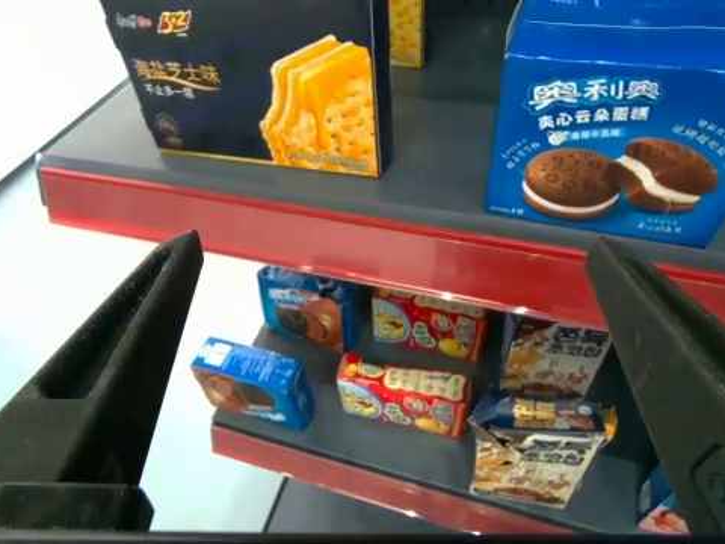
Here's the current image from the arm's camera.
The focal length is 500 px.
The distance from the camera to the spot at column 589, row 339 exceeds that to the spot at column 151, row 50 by 25.7 centimetres.
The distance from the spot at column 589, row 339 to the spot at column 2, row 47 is 199.9 centimetres.
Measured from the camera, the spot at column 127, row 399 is 8.7 centimetres away.
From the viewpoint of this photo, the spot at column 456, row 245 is 28.3 centimetres away.
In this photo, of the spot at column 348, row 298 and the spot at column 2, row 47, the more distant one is the spot at column 2, row 47.
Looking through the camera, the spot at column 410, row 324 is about 67.3 centimetres away.
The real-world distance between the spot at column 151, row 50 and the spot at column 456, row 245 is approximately 21.7 centimetres.
